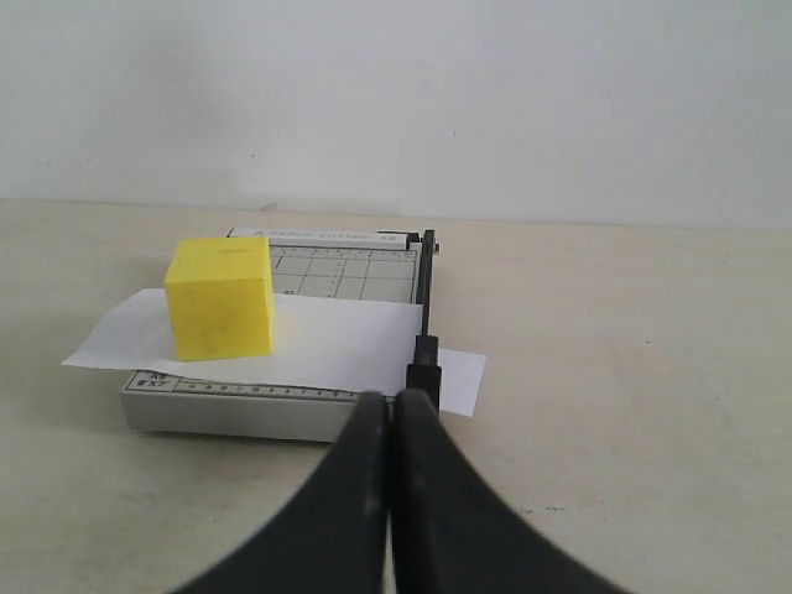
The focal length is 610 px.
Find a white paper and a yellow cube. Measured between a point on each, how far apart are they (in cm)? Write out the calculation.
White paper: at (335, 340), depth: about 42.0 cm
Yellow cube: at (222, 298), depth: about 38.3 cm
Offset in the image plane: about 7.4 cm
Depth offset = 42.0 - 38.3 = 3.7 cm
Total distance = sqrt(offset in the image plane^2 + depth offset^2) = sqrt(7.4^2 + 3.7^2) = 8.3 cm
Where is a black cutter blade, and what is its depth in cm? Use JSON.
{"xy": [423, 290], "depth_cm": 46.6}
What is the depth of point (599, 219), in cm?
66.7
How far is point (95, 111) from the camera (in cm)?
68.0
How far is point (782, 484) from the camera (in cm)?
35.9
